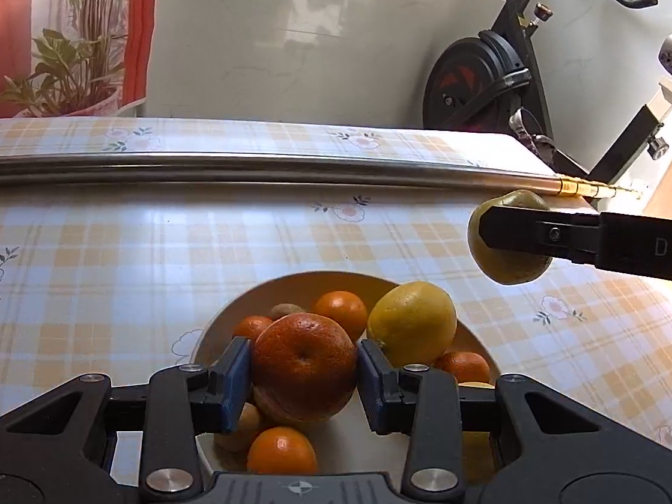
the lemon @ (411, 322) to the exercise bike @ (508, 88) dist ... 112.5 centimetres.
the green-yellow citrus fruit @ (508, 265)/the white bowl @ (243, 309) closer to camera ... The green-yellow citrus fruit.
line length the checked tablecloth @ (39, 256) to the long steel rod @ (189, 169) ... 15.7 centimetres.
